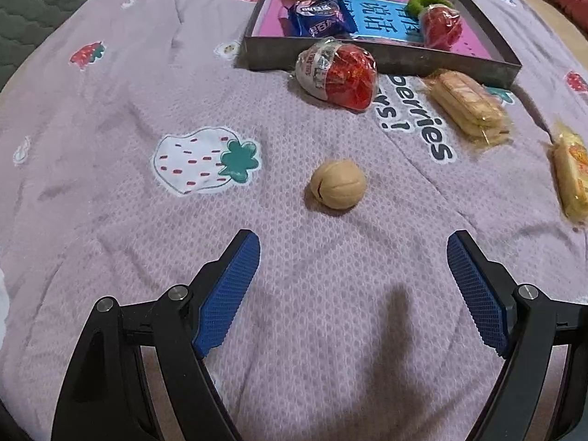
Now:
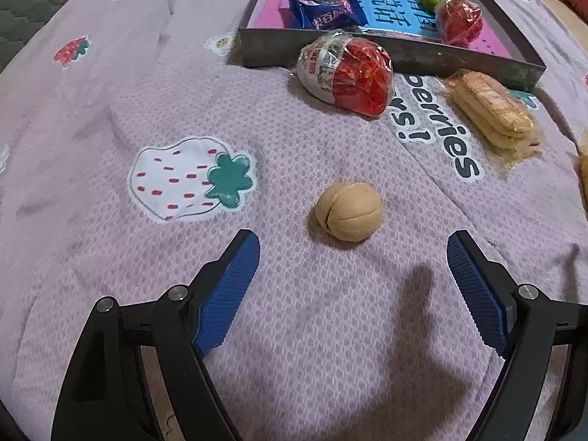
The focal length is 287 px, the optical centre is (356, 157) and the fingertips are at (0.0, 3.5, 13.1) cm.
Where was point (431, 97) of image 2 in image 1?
[413, 94]
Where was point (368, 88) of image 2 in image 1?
[355, 86]
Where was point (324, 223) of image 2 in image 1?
[317, 192]
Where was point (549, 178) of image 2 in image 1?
[520, 162]
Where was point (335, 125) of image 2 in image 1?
[327, 118]
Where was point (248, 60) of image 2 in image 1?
[252, 64]
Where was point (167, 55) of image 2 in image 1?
[180, 59]
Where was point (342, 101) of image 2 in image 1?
[334, 97]
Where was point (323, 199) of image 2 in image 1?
[316, 173]
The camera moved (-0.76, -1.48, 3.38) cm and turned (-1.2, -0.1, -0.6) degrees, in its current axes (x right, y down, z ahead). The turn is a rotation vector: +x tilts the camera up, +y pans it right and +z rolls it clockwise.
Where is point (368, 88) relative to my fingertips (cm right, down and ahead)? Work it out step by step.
Same point in image 1: (355, 86)
Lens distortion: small
Corrected for the turn = (355, 86) rotated by (1.2, 0.1, 0.6) degrees = (356, 80)
Shift in x = 356 - 368 = -12 px
Pixels from centre = 356 - 356 = 0 px
Depth = (focal length * move right - pixels from centre * move ahead) / shift = (287 * (-0.76) - 0 * 3.38) / (-12) = (-218.12 - 0) / (-12) = -218.12 / (-12) = 18.2 cm
Right of the camera = (x - centre x) * depth / focal length = (368 - 356) * 18.2 / 287 = 0.8 cm
Down from the camera = (y - centre y) * depth / focal length = (88 - 157) * 18.2 / 287 = -4.4 cm
From the fingertips = (right, down, depth) - fingertips = (0.8, -4.4, 18.2) - (0.0, 3.5, 13.1) = (0.8, -7.9, 5.1) cm
Between the fingers? no
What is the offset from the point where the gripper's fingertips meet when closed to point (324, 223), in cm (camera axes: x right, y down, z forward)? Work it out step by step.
Same point in image 1: (317, 192)
Lens distortion: small
Corrected for the turn = (317, 192) rotated by (1.2, 0.1, 0.6) degrees = (317, 186)
Shift in y = 186 - 223 = -37 px
Pixels from centre = 186 - 157 = 29 px
Depth = (focal length * move down - pixels from centre * move ahead) / shift = (287 * (-1.48) - 29 * 3.38) / (-37) = (-424.76 - 98.02) / (-37) = -522.78 / (-37) = 14.1 cm
Right of the camera = (x - centre x) * depth / focal length = (324 - 356) * 14.1 / 287 = -1.6 cm
Down from the camera = (y - centre y) * depth / focal length = (223 - 157) * 14.1 / 287 = 3.2 cm
From the fingertips = (right, down, depth) - fingertips = (-1.6, 3.2, 14.1) - (0.0, 3.5, 13.1) = (-1.6, -0.3, 1.0) cm
Between the fingers? maybe
